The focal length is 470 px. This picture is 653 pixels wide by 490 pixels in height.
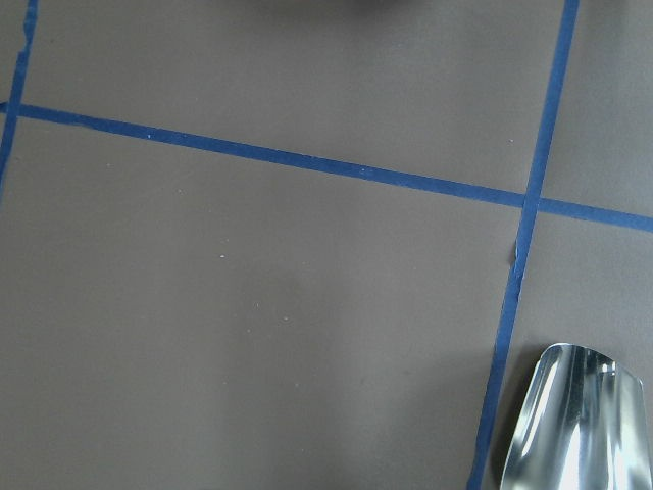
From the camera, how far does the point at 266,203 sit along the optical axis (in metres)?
0.35

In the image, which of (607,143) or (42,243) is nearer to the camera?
(607,143)

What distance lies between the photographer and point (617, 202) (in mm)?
334

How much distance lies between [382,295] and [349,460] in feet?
0.41

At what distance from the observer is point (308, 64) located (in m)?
0.35

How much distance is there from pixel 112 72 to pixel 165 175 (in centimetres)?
8.9

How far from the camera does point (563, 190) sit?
33.7 centimetres

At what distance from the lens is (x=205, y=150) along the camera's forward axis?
356mm

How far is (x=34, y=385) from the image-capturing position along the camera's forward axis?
0.36m

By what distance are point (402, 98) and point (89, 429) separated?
345 millimetres

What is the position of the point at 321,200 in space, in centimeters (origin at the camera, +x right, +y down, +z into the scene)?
(-0.4, -3.2, 34.9)

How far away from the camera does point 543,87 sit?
33.8 cm

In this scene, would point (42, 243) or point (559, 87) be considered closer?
point (559, 87)

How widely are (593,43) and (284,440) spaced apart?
0.36 m

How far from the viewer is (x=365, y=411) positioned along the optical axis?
34.6 centimetres

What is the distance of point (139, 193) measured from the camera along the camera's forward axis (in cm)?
36.0

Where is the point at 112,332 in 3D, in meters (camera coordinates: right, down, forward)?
(-0.164, 0.068, 0.361)

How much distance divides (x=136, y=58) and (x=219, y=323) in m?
0.21

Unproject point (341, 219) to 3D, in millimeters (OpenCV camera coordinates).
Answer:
(10, -17, 348)

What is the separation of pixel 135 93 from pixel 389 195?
20.8 cm
